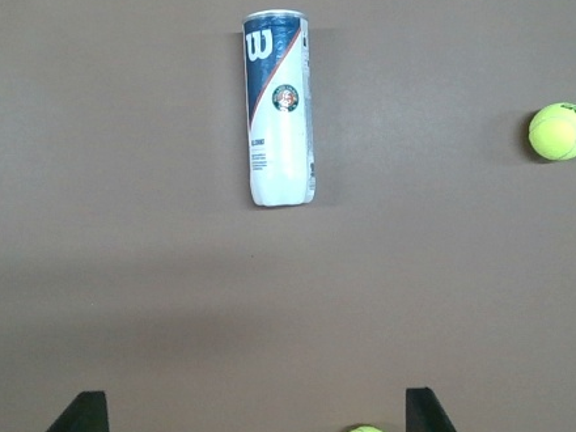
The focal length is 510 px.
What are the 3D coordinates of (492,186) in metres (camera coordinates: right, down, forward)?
(0.253, -0.036, 0.624)

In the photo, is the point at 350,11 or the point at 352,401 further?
the point at 352,401

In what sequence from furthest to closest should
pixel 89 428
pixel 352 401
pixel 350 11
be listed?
pixel 352 401 > pixel 350 11 > pixel 89 428

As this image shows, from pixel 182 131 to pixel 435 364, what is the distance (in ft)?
1.41

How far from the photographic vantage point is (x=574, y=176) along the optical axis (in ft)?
2.04

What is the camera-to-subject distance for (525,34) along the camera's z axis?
23.98 inches

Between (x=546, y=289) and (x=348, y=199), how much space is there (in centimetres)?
27.6

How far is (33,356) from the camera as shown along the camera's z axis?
0.64 meters

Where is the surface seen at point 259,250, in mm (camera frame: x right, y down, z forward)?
(-35, 43, 630)

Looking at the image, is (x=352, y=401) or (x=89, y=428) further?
(x=352, y=401)

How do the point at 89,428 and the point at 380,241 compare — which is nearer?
the point at 89,428

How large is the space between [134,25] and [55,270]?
1.036 ft

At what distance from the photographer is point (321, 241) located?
24.78 inches

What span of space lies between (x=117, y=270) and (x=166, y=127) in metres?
0.19

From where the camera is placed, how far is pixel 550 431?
65.0 centimetres

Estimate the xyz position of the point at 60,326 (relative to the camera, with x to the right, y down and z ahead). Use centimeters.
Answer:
(-28.6, 13.9, 63.7)

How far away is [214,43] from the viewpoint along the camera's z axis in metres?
0.61

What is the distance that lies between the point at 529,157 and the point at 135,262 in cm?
50.5

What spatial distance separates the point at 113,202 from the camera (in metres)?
0.62

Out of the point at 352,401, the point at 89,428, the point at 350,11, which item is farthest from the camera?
the point at 352,401

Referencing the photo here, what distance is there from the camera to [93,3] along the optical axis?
604 mm

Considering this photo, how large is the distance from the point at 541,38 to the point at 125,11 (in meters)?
0.51

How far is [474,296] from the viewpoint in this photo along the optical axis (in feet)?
2.08
